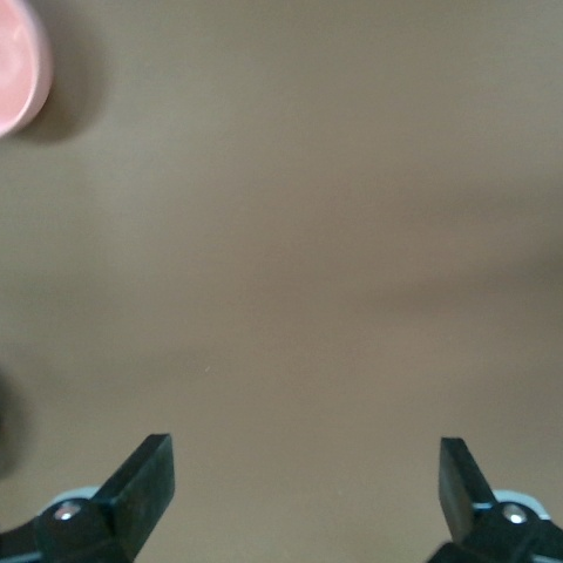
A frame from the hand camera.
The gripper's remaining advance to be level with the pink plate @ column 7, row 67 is 10.2 inches.
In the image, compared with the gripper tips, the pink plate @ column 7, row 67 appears higher.
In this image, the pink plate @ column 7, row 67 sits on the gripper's left.
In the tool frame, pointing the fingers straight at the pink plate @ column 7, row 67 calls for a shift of 11.0 inches left and 8.7 inches up.
